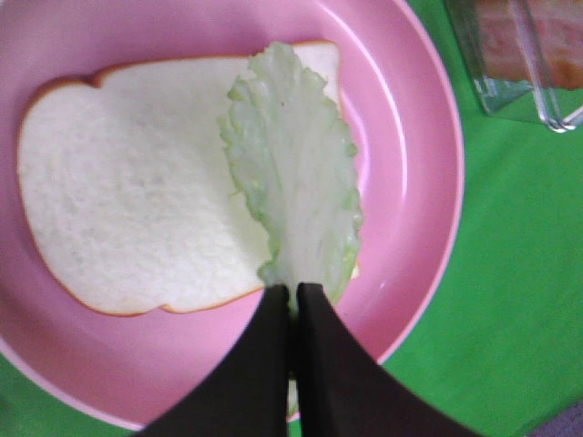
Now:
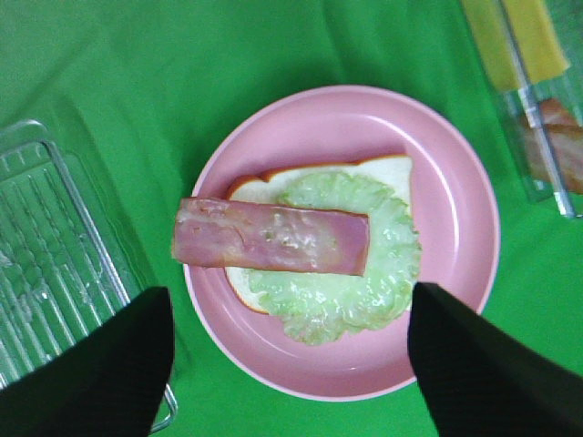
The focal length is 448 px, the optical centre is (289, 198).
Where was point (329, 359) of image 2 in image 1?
hidden
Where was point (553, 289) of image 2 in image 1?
[504, 221]
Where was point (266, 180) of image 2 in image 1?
[97, 85]
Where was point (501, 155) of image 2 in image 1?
[448, 47]
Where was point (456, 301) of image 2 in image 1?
on the gripper
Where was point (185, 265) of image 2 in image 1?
out of view
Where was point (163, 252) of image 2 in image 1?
out of view
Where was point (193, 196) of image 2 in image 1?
out of view
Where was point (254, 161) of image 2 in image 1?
[73, 53]
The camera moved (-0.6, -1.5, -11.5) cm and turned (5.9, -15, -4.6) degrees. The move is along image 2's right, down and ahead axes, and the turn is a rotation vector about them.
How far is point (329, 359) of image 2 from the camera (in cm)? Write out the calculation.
Same point in image 1: hidden, so can't triangulate
Estimated depth ≈ 32.0 cm
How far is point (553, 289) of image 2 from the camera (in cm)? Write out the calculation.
Same point in image 1: (504, 221)
Lens distortion: small
Without the rotation = (504, 221) rotated by (-5.9, 15, 4.6) degrees = (673, 303)
Parallax in x = 673 - 553 = 120 px
Pixels from centre = 673 - 289 = 384 px
Depth = (focal length × move right - pixels from centre × move ahead) / parallax = (448 × (-0.6) - 384 × (-11.5)) / 120 = (-268.8 - (-4416)) / 120 = 4147.2 / 120 = 34.6 cm
